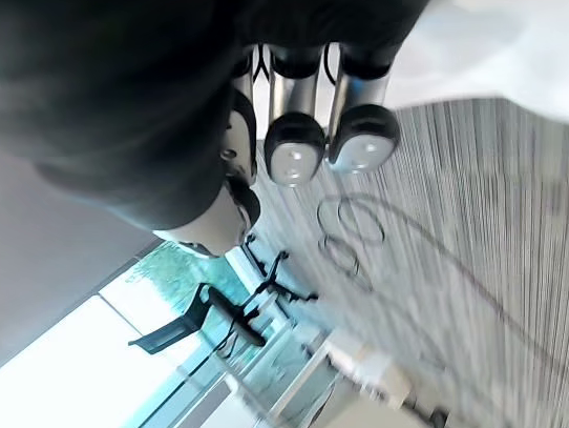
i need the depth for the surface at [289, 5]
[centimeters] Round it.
approximately 6 cm

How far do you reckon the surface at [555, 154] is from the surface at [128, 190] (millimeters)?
approximately 808 mm

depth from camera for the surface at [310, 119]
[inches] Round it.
approximately 4 in

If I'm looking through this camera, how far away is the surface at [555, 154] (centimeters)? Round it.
approximately 65 cm

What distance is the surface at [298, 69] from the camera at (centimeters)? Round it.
approximately 10 cm

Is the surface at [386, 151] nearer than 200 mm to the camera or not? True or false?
true

